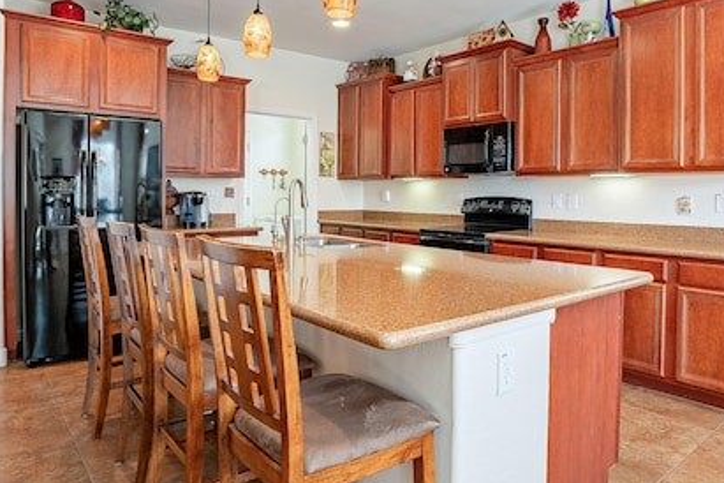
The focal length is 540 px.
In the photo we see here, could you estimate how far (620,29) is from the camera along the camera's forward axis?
3.37m

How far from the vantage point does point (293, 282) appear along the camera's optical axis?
1823mm

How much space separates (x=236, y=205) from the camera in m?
5.38

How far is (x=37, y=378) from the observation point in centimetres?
361

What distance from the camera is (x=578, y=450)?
76.4 inches

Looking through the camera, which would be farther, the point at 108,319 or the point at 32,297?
the point at 32,297

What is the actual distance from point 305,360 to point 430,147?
10.8 ft

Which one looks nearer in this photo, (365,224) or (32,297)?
(32,297)

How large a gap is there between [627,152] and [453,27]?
6.90 feet

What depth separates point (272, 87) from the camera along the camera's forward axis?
5.50m

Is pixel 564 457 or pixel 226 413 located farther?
pixel 564 457

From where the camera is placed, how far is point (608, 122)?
3.58m

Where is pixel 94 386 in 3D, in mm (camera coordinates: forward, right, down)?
(2921, -1373, 737)

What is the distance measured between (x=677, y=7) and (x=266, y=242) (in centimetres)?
284

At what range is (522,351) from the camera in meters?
1.62

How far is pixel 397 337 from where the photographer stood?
1205 millimetres

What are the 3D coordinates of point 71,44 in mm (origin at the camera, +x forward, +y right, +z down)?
(3864, -2082, -1420)

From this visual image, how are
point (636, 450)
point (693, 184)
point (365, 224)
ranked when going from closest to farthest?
1. point (636, 450)
2. point (693, 184)
3. point (365, 224)

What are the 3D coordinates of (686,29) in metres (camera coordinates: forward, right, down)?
(3.04, 1.96, -1.28)

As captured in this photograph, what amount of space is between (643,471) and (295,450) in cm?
180

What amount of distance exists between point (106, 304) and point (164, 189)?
6.22 feet

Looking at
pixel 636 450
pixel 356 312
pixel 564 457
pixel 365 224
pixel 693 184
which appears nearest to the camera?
pixel 356 312

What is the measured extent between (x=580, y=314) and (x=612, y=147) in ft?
7.15
